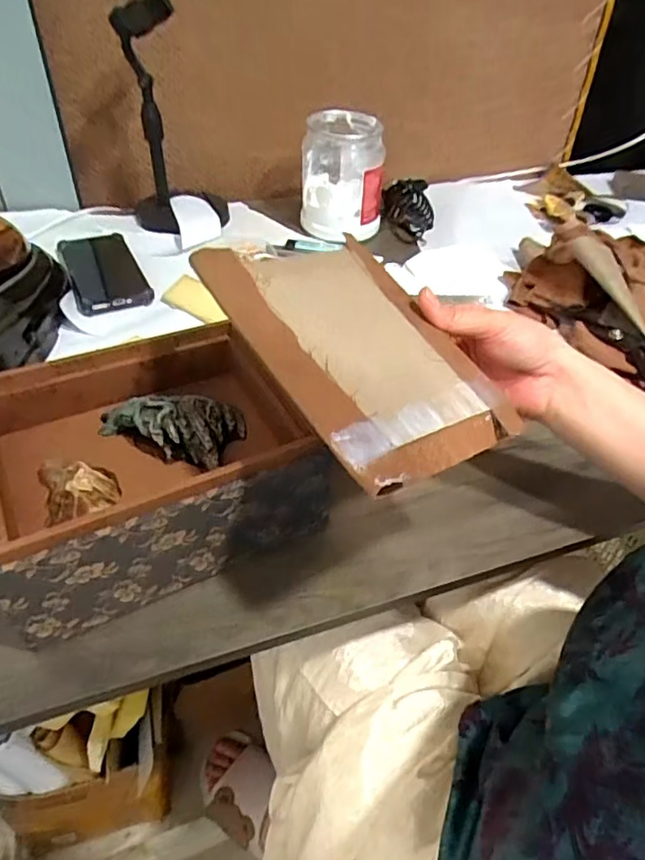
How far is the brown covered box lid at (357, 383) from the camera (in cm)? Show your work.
Opposite edges: (229, 249), (421, 479)
Actual size parallel to the image plane ≈ 18.9 cm
Size in pixels = sqrt((421 - 229)^2 + (479 - 249)^2) = 300 px
Focal length ≈ 570 px
Depth = focal length * actual size / size in pixels = 570 * 18.9 / 300 = 35.9 cm
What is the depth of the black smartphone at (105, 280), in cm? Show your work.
Opposite edges: (58, 242), (153, 300)
Actual size parallel to the image plane ≈ 13.3 cm
Size in pixels = sqrt((153 - 58)^2 + (300 - 242)^2) = 111 px
Depth = focal length * actual size / size in pixels = 570 * 13.3 / 111 = 68.3 cm
